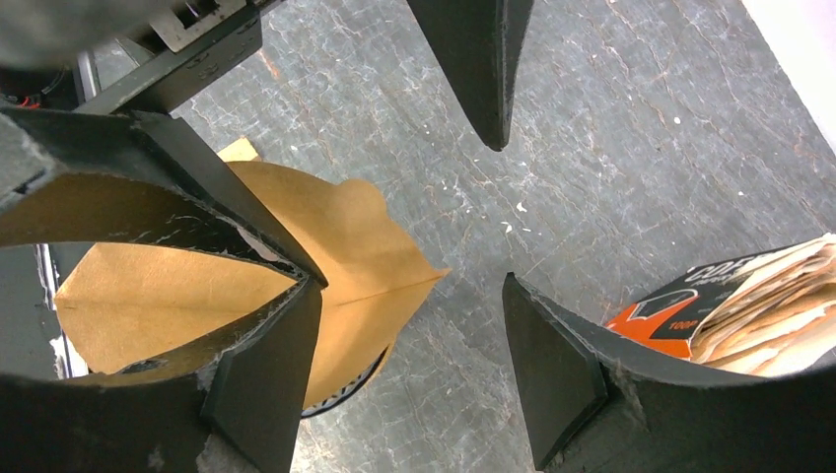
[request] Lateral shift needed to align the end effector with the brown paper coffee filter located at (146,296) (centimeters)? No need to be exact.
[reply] 10 cm left
